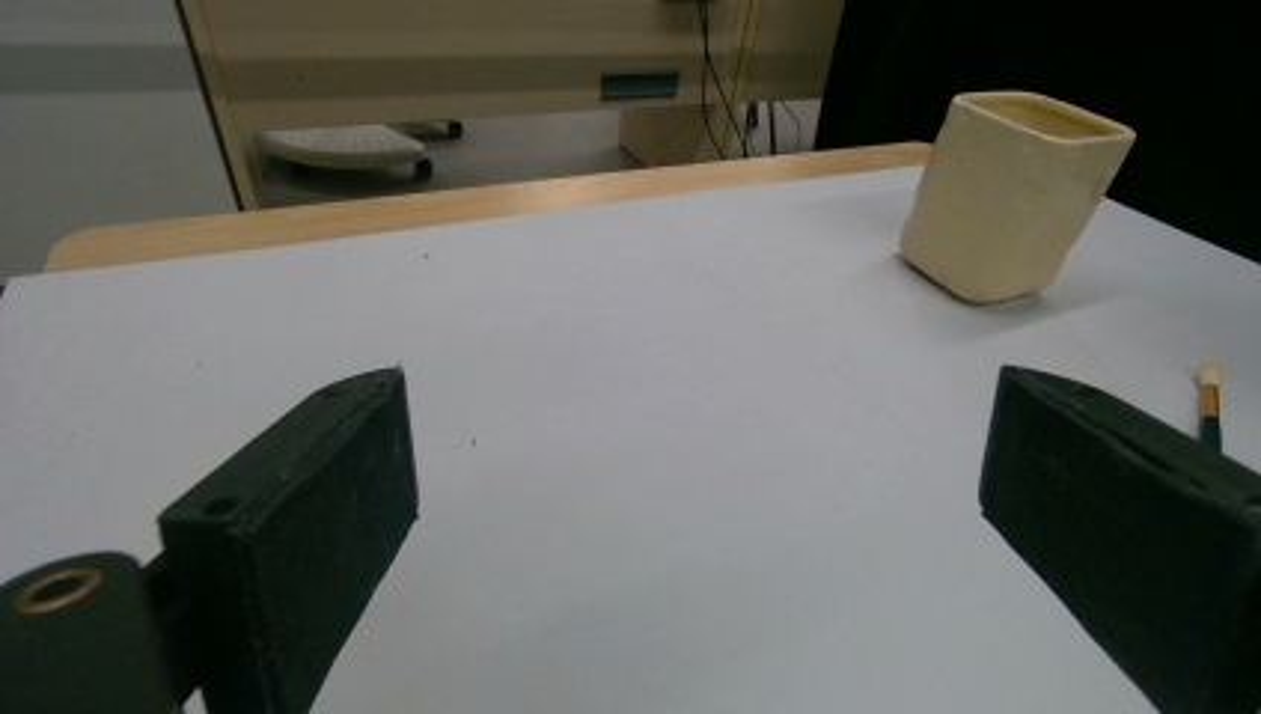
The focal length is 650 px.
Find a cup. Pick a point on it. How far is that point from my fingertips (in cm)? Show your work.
Where the fingertips would meet: pixel (685, 400), depth ≈ 11.4 cm
Cup: pixel (1009, 191), depth ≈ 36.0 cm
Ahead = object depth − fingertip depth = 36.0 − 11.4 = 24.6 cm
Right of the fingertips ≈ 20.3 cm
Down from the fingertips ≈ -10.1 cm
Total distance = √(ahead² + right² + down²) = √(24.6² + 20.3² + (-10.1)²) = 33.5 cm
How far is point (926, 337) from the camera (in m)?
0.372
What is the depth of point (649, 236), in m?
0.440
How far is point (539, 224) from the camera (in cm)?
43.8
